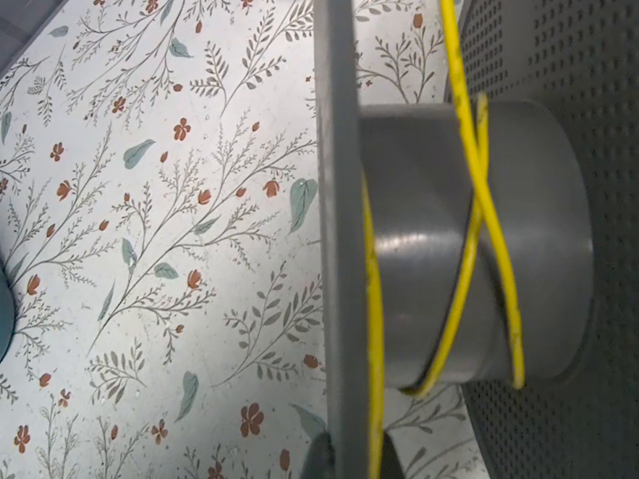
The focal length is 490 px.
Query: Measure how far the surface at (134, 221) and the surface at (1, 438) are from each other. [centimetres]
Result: Going straight from the surface at (134, 221) to the surface at (1, 438) covers 17.7 centimetres.
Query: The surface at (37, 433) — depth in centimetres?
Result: The z-distance from the camera to the surface at (37, 433) is 37.5 centimetres.
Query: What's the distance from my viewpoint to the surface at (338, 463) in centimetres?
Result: The surface at (338, 463) is at a depth of 6.9 centimetres.
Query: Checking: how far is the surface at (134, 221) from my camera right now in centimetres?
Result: The camera depth at the surface at (134, 221) is 37.4 centimetres.
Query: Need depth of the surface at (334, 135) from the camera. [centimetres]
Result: In camera coordinates, the surface at (334, 135) has a depth of 6.2 centimetres.
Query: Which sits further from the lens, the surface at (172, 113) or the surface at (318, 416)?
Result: Of the pair the surface at (318, 416) and the surface at (172, 113), the one farther out is the surface at (172, 113).
